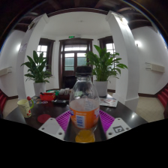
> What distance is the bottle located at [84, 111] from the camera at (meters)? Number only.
0.09
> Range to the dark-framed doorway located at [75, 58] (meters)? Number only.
3.64
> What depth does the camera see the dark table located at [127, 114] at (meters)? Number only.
0.30
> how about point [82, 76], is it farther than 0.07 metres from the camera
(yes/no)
Yes.
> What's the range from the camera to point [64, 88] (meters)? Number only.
1.15
